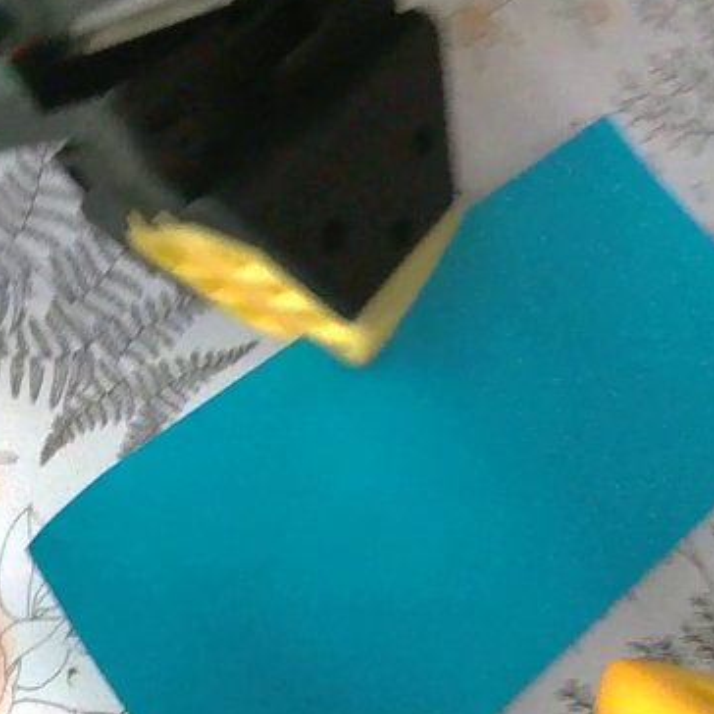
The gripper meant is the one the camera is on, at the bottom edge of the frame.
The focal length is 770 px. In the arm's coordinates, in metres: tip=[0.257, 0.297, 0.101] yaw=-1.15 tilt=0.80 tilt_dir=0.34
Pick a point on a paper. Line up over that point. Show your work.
Paper: at (454, 512)
Spot straight below the gripper: (241, 701)
Offset right in the picture ≈ 0.049 m
Offset up in the picture ≈ 0.039 m
Picture right, in the arm's axes = (cos(yaw), sin(yaw)) = (cos(-1.15), sin(-1.15)) = (0.408, -0.913)
Picture up, in the arm's axes = (-sin(yaw), cos(yaw)) = (0.913, 0.408)
Move = offset right × picture right + offset up × picture up = 0.049 × (0.408, -0.913) + 0.039 × (0.913, 0.408) = (0.056, -0.029) m
Goal = tip + move = (0.257, 0.297) + (0.056, -0.029) = (0.313, 0.268) m
Distance to move = √(0.056² + (-0.029)²) = 0.063 m
Lined up to begin with (within 0.02 m)? 0.063 ≥ 0.02, so no
